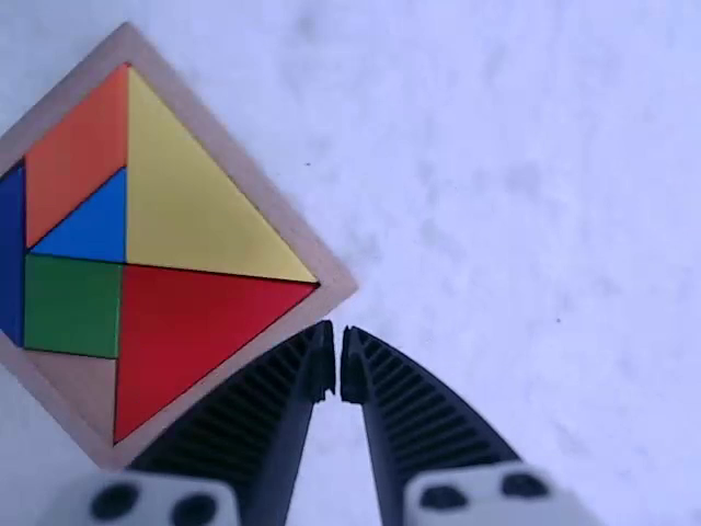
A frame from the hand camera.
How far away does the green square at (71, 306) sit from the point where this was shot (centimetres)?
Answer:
About 17.5 centimetres from the camera.
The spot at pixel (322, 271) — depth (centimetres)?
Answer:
Close to 17.3 centimetres.
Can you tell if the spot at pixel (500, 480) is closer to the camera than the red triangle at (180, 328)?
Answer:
yes
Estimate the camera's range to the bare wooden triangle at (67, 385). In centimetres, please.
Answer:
It's 18.0 centimetres away.
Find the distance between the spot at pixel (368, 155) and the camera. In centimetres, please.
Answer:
Estimated at 17.5 centimetres.
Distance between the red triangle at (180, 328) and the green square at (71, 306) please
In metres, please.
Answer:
About 0.038 metres, straight-line.
